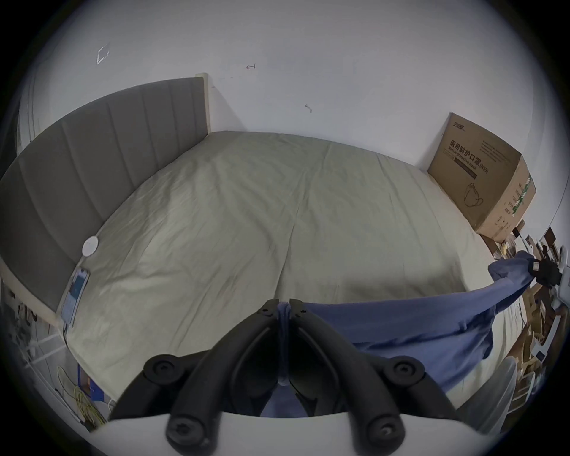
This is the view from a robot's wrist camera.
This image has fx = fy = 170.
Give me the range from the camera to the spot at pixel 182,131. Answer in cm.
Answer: The camera is 60 cm from the spot at pixel 182,131.
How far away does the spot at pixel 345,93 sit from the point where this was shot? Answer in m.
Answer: I'd estimate 0.68 m.
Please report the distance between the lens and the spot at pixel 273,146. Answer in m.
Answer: It's 0.70 m away.
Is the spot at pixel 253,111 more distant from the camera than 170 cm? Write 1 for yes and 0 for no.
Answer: 0
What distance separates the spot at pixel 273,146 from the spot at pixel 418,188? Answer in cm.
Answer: I get 71 cm.
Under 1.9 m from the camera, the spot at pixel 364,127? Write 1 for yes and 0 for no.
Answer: 1
